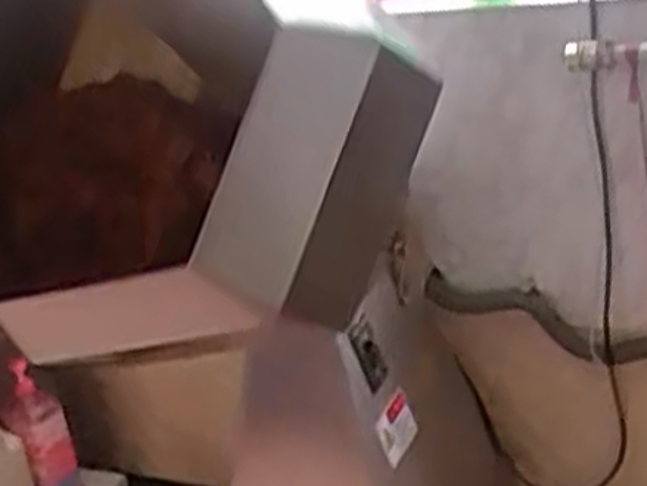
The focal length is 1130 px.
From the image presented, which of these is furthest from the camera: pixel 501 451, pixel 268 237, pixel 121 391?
pixel 121 391

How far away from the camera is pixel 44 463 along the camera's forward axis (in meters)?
2.120

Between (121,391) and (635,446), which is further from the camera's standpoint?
(121,391)

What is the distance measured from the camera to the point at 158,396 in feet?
7.316

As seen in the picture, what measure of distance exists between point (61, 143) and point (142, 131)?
0.439 ft

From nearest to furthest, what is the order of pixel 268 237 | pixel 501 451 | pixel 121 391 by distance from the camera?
pixel 268 237 → pixel 501 451 → pixel 121 391

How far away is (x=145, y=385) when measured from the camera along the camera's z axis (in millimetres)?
2250

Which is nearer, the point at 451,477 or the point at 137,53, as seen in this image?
the point at 137,53

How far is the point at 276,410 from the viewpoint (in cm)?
204.8

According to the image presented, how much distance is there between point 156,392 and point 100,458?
17.5 cm

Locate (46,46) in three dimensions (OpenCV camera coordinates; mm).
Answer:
(-300, -214, 1232)

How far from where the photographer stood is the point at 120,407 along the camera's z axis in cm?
229.5

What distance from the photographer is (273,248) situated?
103.7 cm

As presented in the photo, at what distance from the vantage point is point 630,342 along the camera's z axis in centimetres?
174.3

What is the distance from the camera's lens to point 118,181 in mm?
1313

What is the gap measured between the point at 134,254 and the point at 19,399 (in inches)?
37.03

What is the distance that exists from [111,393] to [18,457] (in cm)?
27.8

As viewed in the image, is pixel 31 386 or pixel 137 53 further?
pixel 31 386

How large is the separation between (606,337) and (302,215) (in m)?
0.909

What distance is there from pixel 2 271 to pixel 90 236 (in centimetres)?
10.0

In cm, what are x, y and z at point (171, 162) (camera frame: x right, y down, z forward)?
(-17.8, -9.5, 133.4)

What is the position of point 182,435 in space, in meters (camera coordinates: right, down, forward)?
(-0.275, 0.374, 2.223)

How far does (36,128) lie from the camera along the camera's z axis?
1.220m
